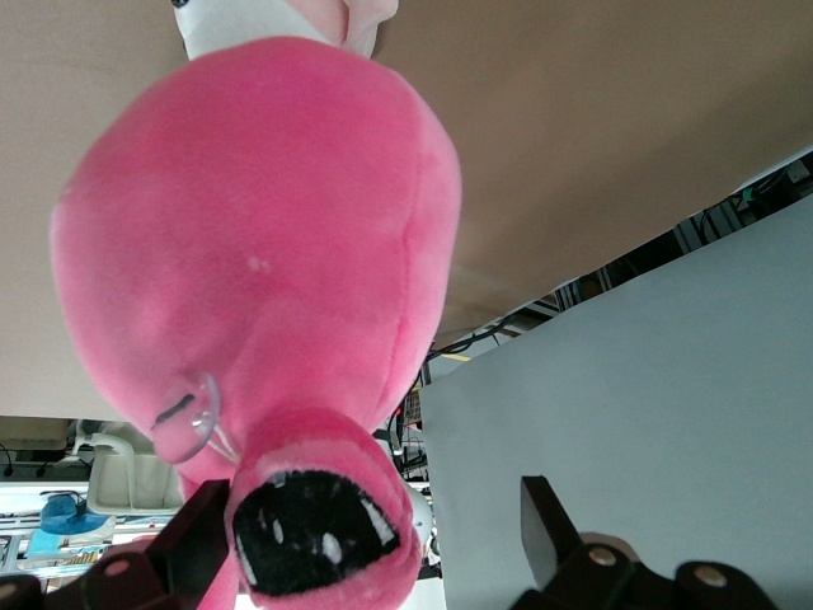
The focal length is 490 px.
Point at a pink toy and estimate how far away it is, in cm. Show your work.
Location: (252, 234)
Edge pixels: (63, 301), (430, 343)
Size in pixels = √((430 − 63)² + (343 − 301)²) = 369 px
True size ≈ 12.0 cm
Distance from the camera = focal length × true size / size in pixels = 490 × 12.0 / 369 = 15.9 cm
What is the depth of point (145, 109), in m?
0.16
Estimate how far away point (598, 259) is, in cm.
82.0
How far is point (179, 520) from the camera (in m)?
0.12
